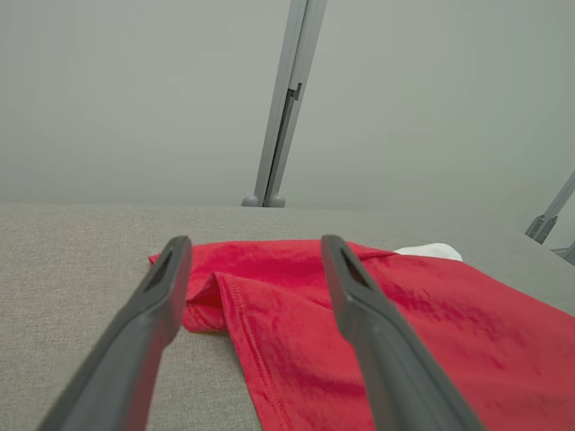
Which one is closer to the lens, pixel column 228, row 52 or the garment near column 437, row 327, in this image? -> That's the garment near column 437, row 327.
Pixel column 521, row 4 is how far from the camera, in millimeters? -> It's roughly 736 mm from the lens.
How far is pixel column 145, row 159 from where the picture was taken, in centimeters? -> It's roughly 65 cm from the lens.
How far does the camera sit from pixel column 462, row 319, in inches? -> That's 12 in.
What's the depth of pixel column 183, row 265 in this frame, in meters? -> 0.09 m, roughly.
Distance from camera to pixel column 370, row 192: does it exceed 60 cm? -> yes
